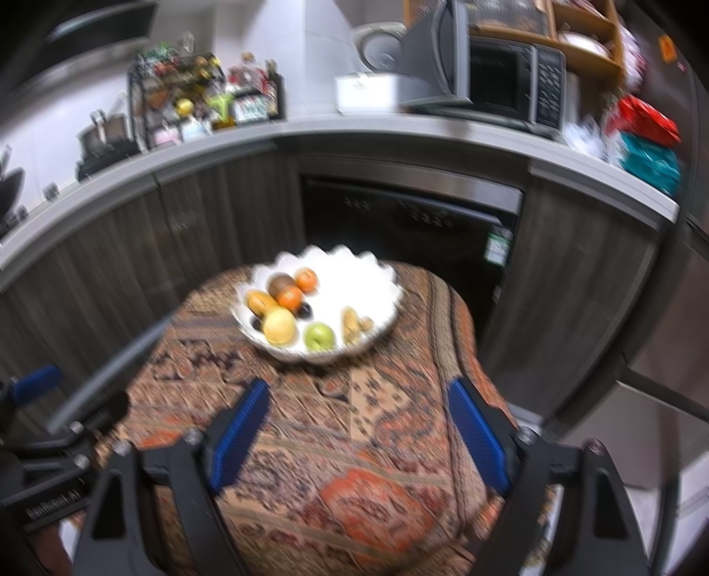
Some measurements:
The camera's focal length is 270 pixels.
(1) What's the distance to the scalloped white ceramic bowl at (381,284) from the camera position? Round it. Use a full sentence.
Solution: By my estimate, the scalloped white ceramic bowl at (381,284) is 49 cm from the camera.
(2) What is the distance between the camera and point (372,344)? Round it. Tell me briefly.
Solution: The camera sees point (372,344) at a depth of 44 cm.
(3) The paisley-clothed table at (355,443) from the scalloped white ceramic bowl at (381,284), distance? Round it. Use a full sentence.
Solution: The straight-line distance between the paisley-clothed table at (355,443) and the scalloped white ceramic bowl at (381,284) is 28 cm.
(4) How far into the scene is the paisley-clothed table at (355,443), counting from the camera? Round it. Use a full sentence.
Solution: The distance from the camera to the paisley-clothed table at (355,443) is 30 cm.
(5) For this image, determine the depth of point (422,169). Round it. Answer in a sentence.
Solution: The distance from the camera to point (422,169) comes out to 53 cm.
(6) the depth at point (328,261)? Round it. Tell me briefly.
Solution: Looking through the camera, point (328,261) is about 55 cm away.
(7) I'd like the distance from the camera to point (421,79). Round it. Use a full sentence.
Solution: Seen from the camera, point (421,79) lies at a depth of 67 cm.
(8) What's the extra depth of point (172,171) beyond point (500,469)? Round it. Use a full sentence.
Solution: The difference in camera distance, point (172,171) minus point (500,469), is 38 cm.
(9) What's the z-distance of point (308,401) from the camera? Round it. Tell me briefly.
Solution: From the lens, point (308,401) is about 36 cm away.
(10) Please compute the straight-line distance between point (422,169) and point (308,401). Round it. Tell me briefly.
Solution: From point (422,169) to point (308,401) it is 50 cm.
